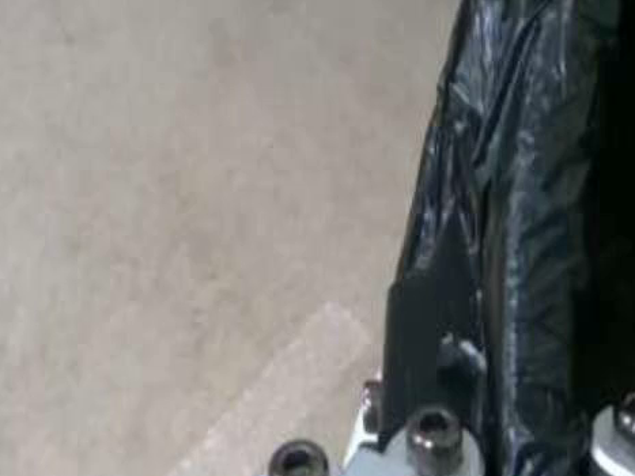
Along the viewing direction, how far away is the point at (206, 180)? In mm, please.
about 572 millimeters
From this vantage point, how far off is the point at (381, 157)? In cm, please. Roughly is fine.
about 54 centimeters
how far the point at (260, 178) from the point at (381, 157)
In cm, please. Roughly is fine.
about 10 centimeters
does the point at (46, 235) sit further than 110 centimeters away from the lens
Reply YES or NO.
NO
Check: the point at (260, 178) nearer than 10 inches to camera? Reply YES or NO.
NO
